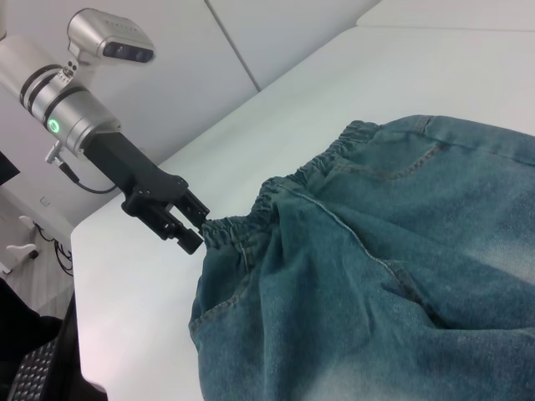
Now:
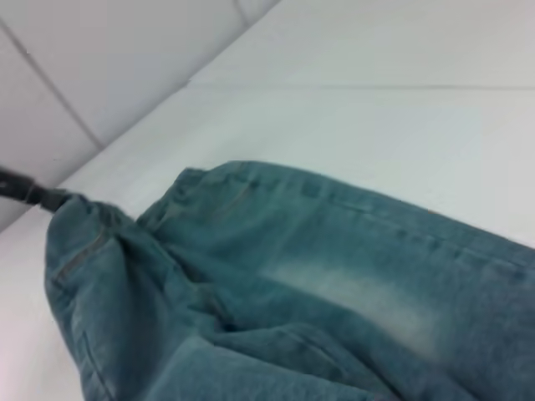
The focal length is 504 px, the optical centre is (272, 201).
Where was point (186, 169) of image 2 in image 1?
[355, 122]
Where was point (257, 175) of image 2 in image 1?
[450, 133]
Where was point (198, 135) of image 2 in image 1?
[365, 85]
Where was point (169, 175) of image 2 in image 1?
[331, 126]
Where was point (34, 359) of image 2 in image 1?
[191, 306]
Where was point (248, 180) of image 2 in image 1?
[437, 138]
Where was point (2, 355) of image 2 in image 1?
[158, 296]
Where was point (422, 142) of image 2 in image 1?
out of view
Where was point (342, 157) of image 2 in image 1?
out of view
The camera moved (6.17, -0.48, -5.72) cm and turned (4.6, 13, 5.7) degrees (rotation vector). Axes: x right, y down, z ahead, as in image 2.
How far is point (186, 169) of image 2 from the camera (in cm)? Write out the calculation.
Match in image 1: (355, 122)
Lens distortion: small
Without the rotation = (355, 122) rotated by (-4.6, -13, -5.7) degrees = (234, 162)
Shift in x = 234 − 186 = 48 px
Pixels from centre = 234 − 272 = -38 px
Depth = (focal length × move right − pixels from centre × move ahead) / shift = (504 × 6.17 − (-38) × (-5.72)) / 48 = (3109.68 − 217.36) / 48 = 2892.32 / 48 = 60.3 cm
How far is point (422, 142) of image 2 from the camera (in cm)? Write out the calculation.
Match in image 1: out of view, so can't triangulate
Depth by eye ≈ 45.2 cm
